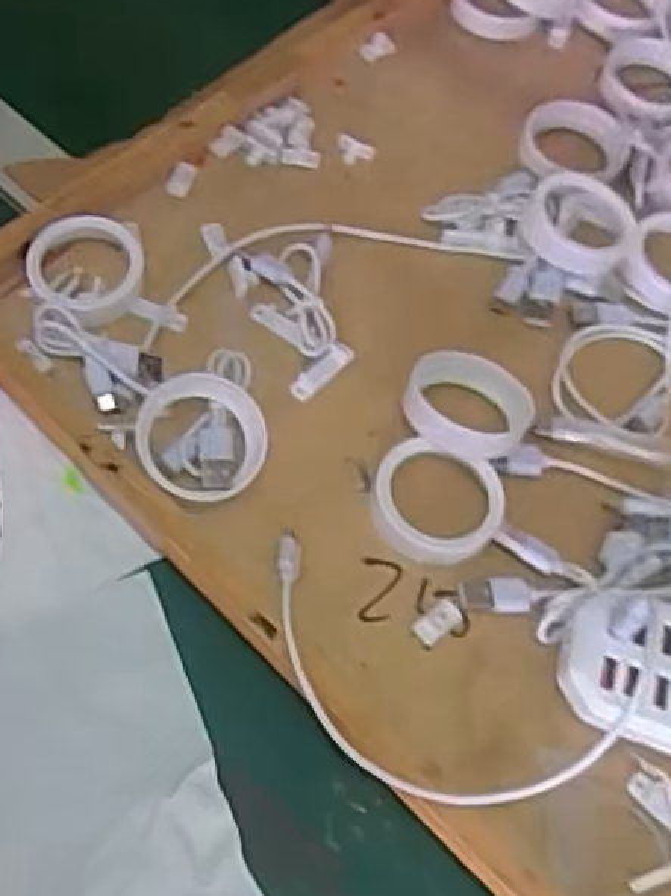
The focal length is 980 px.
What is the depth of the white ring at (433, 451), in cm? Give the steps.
Edge pixels: (371, 501), (506, 502)
Actual size ≈ 5.6 cm
Size in pixels = sqrt((506 - 371)^2 + (502 - 501)^2) = 135 px
Depth = focal length * actual size / size in pixels = 980 * 5.6 / 135 = 40.7 cm
